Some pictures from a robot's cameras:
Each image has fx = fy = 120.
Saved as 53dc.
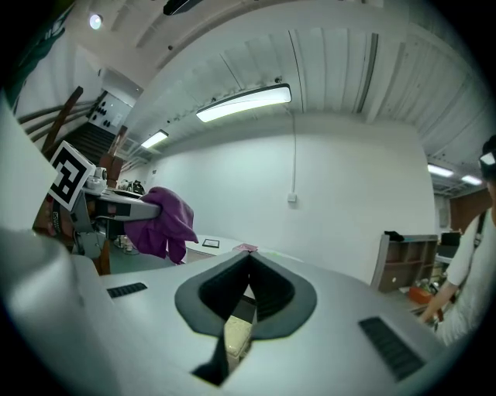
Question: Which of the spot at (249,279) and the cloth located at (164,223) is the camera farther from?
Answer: The cloth located at (164,223).

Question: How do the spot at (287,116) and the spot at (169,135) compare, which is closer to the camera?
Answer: The spot at (287,116).

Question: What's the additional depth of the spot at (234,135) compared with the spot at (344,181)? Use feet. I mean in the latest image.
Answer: About 2.4 ft.

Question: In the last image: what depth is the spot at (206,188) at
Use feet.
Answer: About 5.7 ft.

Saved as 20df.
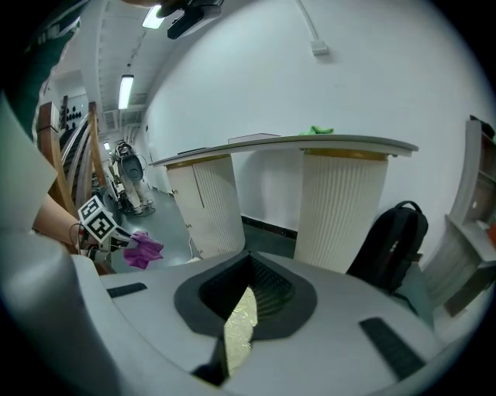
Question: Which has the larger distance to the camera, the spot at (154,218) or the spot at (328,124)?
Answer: The spot at (154,218).

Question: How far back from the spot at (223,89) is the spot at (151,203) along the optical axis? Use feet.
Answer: About 4.4 ft.

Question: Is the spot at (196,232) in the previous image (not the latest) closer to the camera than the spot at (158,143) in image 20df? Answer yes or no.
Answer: Yes.

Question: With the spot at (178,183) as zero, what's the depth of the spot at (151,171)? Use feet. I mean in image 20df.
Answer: About 7.4 ft.

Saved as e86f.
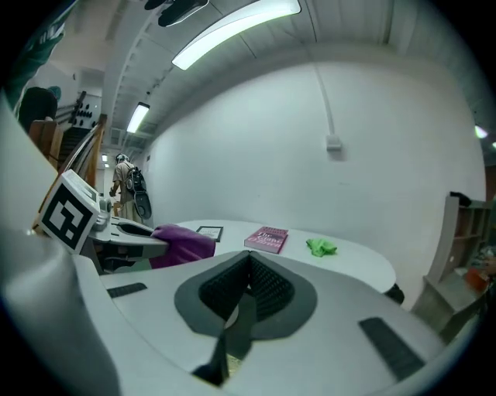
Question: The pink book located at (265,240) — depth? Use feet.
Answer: About 1.6 ft.

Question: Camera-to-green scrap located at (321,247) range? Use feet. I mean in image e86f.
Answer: About 1.3 ft.

